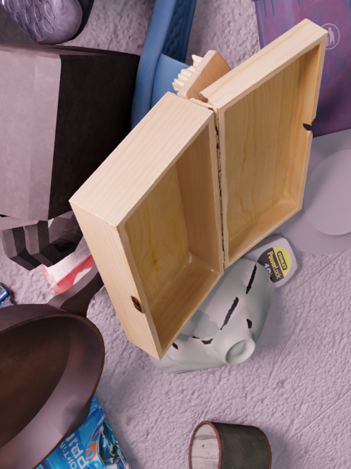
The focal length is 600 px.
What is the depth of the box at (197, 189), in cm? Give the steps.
Edge pixels: (326, 34), (100, 278)
Physical size ≈ 30.5 cm
Size in pixels = √((326 - 100)² + (278 - 34)²) = 333 px
Depth = focal length × physical size / size in pixels = 600 × 30.5 / 333 = 55.0 cm
